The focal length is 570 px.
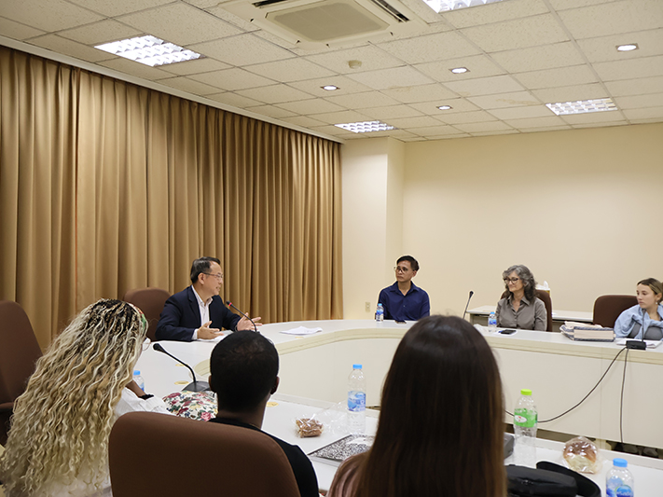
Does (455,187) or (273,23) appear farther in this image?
(455,187)

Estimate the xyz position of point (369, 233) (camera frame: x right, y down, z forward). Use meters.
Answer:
(0.47, -0.18, 7.00)

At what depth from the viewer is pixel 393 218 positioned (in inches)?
279

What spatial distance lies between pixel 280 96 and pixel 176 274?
5.99ft

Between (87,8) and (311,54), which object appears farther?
(311,54)

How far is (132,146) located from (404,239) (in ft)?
12.7

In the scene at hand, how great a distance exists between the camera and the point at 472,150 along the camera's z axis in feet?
22.6

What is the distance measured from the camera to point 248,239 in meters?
5.83

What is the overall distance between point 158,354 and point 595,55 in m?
3.35

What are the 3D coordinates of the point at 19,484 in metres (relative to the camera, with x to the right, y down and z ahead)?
(-0.80, 0.60, 1.45)

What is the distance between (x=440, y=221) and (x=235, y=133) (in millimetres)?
2890

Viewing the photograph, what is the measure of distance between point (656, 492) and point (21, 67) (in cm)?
421

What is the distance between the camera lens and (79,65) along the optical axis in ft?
13.5

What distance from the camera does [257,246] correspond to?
589cm

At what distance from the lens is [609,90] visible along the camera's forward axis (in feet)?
15.2

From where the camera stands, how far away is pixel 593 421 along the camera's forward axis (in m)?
3.33

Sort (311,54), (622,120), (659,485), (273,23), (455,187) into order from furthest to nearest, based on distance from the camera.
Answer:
(455,187) > (622,120) > (311,54) > (273,23) > (659,485)

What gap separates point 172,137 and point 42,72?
3.91ft

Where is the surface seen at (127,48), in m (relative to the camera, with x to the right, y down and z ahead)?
(-1.39, -1.37, 3.88)

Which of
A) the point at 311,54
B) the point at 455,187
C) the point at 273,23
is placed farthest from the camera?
the point at 455,187

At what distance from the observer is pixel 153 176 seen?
4725mm

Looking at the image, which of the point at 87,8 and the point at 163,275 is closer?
the point at 87,8

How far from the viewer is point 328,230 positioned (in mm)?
6958
